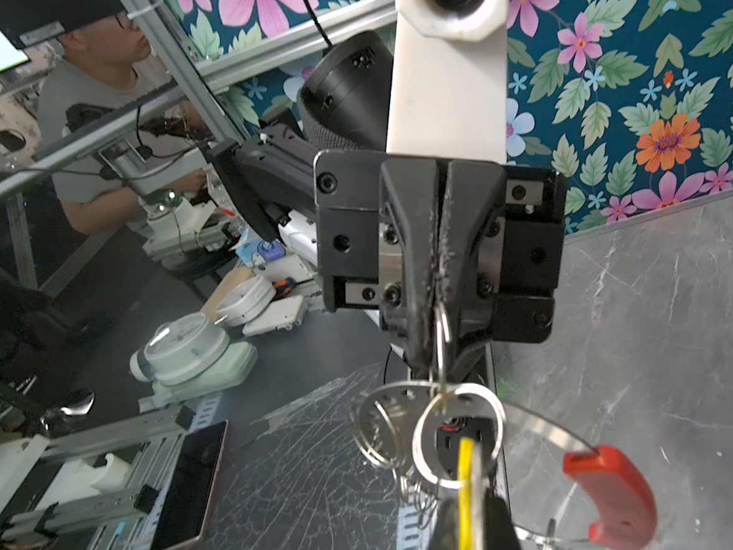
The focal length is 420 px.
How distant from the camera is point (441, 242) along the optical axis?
0.115 metres

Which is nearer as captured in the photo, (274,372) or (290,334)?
(274,372)

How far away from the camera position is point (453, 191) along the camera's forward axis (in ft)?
0.438

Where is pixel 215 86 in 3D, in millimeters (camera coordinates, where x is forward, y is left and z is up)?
(643, 193, 240)

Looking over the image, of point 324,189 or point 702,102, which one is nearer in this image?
point 324,189

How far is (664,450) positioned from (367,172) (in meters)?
0.429

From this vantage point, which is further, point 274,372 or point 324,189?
point 274,372

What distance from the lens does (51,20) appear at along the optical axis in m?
0.692

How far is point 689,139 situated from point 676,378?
0.401 metres

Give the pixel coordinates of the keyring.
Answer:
(540, 425)

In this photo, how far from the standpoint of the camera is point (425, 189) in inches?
5.36

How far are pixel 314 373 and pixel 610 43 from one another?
0.640 m

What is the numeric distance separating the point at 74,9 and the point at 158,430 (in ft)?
1.898

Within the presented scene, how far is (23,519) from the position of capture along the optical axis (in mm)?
743

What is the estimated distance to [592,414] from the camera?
44.0 cm

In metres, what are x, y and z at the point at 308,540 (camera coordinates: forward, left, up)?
(0.513, 0.060, -0.288)

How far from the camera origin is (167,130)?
0.795 meters

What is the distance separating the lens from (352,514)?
19.96 inches
